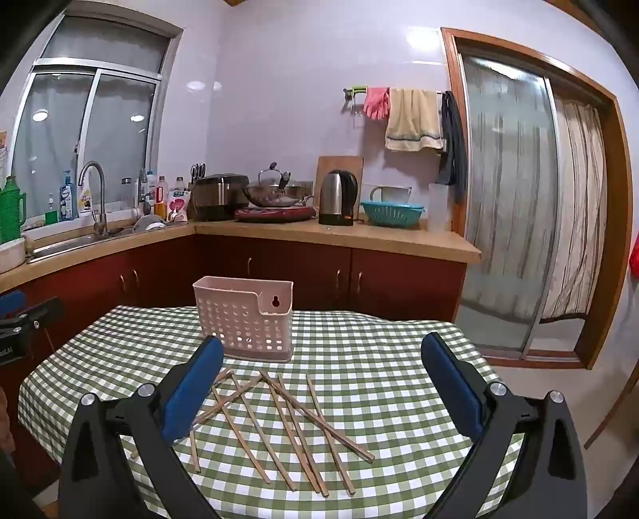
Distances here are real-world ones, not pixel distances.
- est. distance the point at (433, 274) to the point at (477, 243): 89.2 centimeters.
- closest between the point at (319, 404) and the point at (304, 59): The point at (319, 404).
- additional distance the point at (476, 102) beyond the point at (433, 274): 36.0 centimeters.
